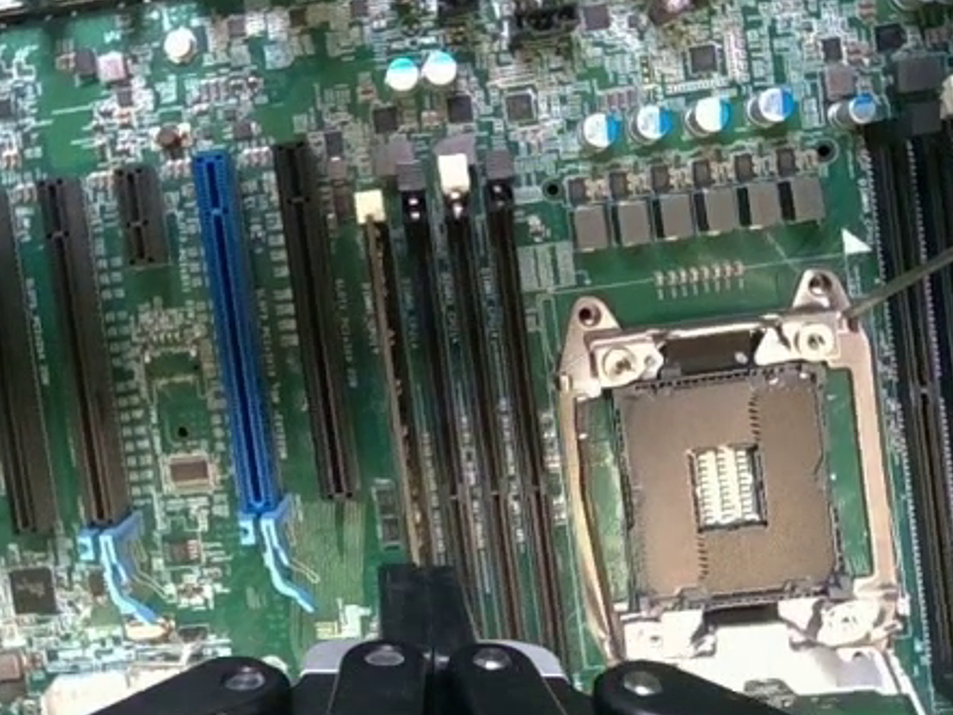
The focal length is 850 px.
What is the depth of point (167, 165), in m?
0.22
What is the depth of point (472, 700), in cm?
9.1
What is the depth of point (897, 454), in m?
0.21
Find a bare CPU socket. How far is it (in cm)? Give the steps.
Pixel: (733, 487)
Endpoints: (715, 378), (741, 601)
Apparent size = √((741 − 715)² + (601 − 378)²) = 225 px
Physical size ≈ 5.7 cm
Distance from the camera = focal length × physical size ÷ apparent size = 850 × 5.7 ÷ 225 = 21.5 cm
